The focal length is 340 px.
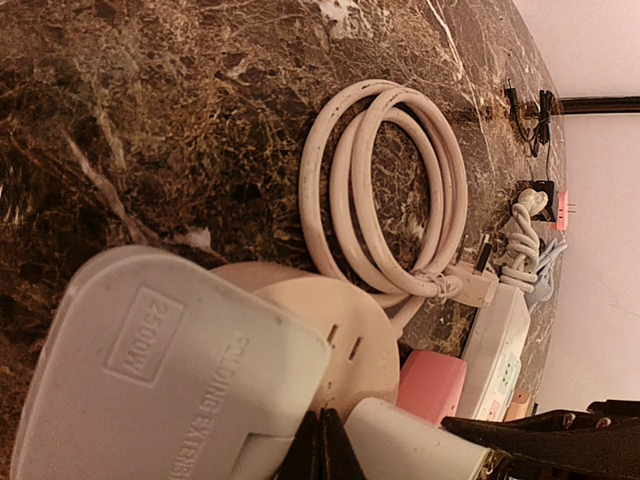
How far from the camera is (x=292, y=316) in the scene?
65 mm

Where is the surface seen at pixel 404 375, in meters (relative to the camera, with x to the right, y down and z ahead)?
(0.047, 0.067, 0.159)

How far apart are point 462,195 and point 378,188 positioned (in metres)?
0.056

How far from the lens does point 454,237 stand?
0.548 feet

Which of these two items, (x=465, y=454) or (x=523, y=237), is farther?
(x=523, y=237)

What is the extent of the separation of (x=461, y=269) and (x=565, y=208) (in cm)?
48.9

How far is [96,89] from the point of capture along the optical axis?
72 millimetres

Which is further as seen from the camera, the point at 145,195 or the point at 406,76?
the point at 406,76

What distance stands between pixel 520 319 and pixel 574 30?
49.7 centimetres

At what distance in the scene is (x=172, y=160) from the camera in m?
0.090

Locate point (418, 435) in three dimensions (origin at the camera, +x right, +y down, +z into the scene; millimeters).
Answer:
(31, 56, 85)

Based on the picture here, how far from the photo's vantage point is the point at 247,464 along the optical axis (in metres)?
0.061

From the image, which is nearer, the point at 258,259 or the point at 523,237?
the point at 258,259

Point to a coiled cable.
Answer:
(447, 195)

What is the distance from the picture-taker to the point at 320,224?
12.1 centimetres

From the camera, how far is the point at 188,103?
3.56 inches

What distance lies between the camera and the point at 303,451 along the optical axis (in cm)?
6.9

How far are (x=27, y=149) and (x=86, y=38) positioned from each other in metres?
0.034
